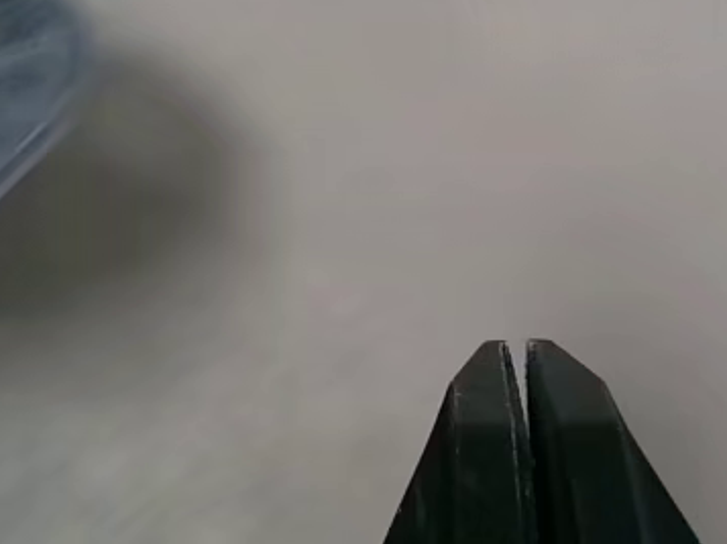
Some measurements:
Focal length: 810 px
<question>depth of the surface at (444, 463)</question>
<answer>Its depth is about 3.0 inches.</answer>
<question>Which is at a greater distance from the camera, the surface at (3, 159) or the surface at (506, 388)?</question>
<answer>The surface at (3, 159) is farther.</answer>
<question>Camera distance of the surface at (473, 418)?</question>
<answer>Somewhere near 3.2 inches.</answer>
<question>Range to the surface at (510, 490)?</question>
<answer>It's 2.8 inches away.</answer>
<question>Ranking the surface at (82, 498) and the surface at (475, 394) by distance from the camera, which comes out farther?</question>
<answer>The surface at (82, 498), by depth.</answer>
